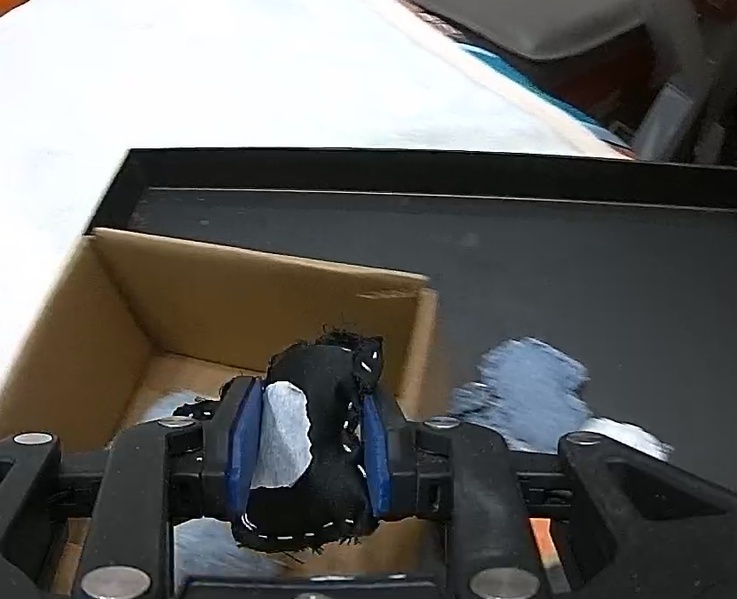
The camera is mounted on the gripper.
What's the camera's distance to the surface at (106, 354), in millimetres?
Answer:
297 mm
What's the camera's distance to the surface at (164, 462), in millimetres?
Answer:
87 mm
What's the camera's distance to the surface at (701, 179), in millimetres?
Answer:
354 mm
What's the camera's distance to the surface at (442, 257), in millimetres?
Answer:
372 mm
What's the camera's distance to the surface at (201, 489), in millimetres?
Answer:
95 mm
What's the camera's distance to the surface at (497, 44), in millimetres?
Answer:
524 mm
